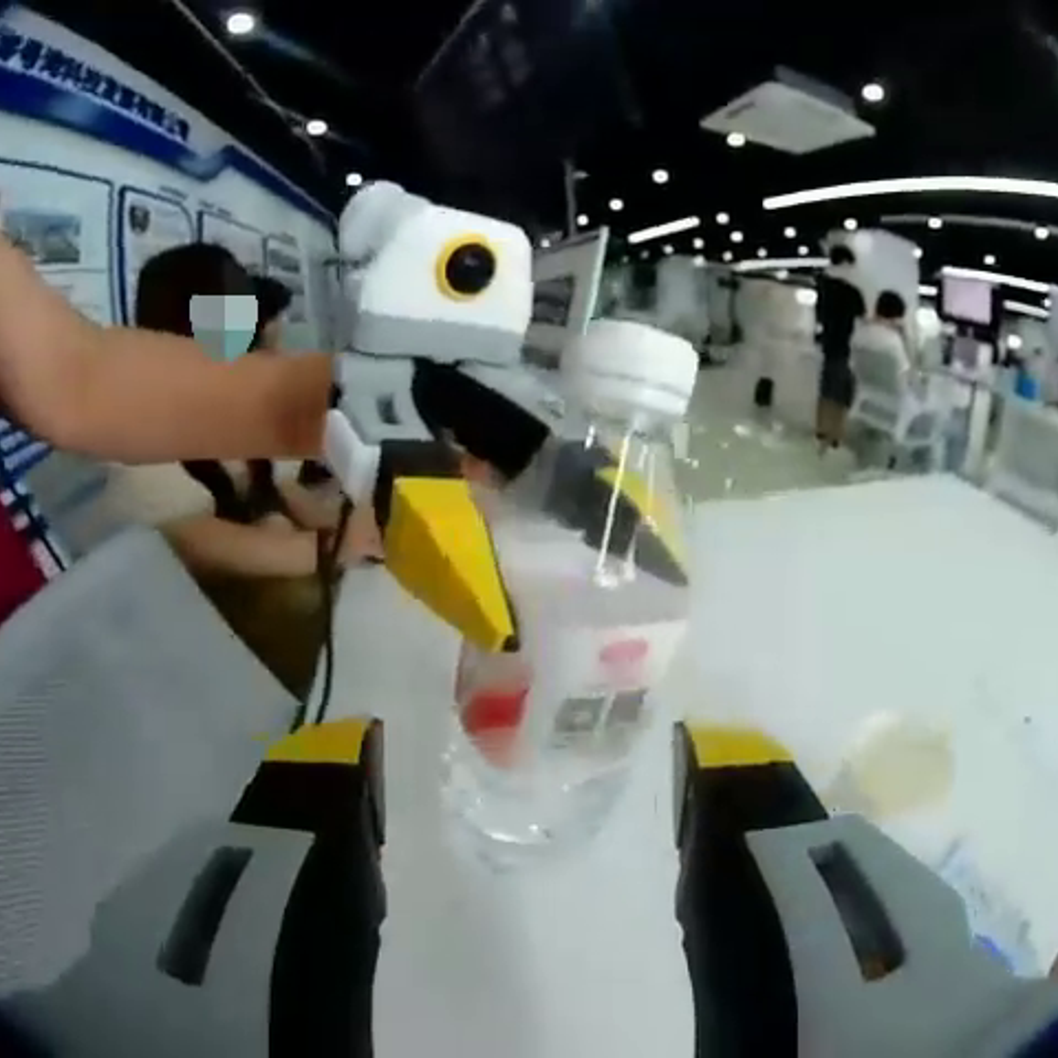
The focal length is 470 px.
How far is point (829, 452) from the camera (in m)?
2.93
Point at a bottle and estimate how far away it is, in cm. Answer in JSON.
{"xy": [552, 717], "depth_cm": 10.5}
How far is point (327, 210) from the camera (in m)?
3.42
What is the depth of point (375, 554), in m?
0.52
